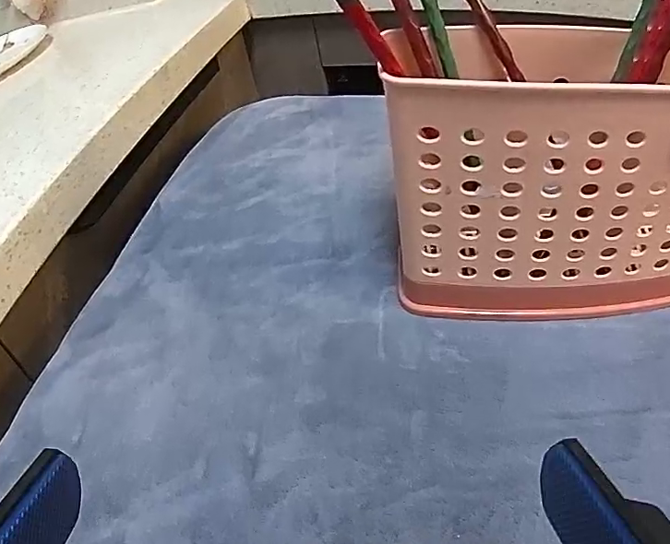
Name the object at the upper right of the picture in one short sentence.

It is a pink plastic basket with rows of round holes.

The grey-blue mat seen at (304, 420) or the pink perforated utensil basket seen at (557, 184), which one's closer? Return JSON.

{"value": "pink perforated utensil basket"}

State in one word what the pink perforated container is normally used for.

Storage

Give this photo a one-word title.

Basket

